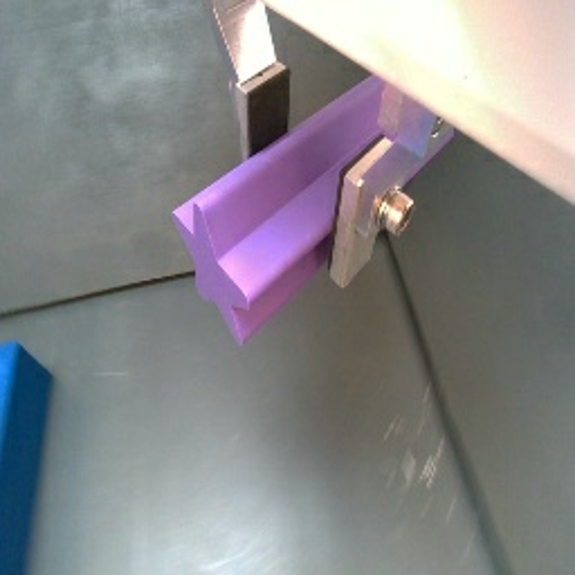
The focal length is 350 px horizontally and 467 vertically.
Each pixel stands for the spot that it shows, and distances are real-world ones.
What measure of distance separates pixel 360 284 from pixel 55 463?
11.51 inches

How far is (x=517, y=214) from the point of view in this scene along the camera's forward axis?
0.892ft

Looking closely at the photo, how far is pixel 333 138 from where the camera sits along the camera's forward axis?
0.451 feet

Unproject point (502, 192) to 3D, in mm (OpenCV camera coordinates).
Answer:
(181, -60, 284)

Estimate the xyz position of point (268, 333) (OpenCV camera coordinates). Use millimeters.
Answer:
(-11, 30, 328)

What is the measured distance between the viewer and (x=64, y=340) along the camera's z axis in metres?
0.335

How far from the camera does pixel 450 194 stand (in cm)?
31.9

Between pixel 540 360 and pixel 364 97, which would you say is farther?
pixel 540 360

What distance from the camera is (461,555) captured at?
0.244 meters

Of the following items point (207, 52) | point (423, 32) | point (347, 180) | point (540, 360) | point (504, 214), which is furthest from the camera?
point (207, 52)

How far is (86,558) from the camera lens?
254 millimetres

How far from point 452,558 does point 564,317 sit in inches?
5.76

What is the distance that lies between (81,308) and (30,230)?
0.072 m

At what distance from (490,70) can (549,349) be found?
23.8 centimetres

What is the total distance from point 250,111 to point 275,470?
0.692 feet

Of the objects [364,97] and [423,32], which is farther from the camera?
[364,97]

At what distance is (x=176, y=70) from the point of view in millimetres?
318

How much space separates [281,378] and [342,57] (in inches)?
9.06

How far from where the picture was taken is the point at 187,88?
322mm

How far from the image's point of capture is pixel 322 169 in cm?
13.6

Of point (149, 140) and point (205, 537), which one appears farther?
point (149, 140)

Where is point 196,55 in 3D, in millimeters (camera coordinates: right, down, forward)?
(-76, -160, 317)

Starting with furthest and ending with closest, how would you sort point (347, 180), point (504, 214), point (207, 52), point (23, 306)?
point (23, 306) → point (207, 52) → point (504, 214) → point (347, 180)
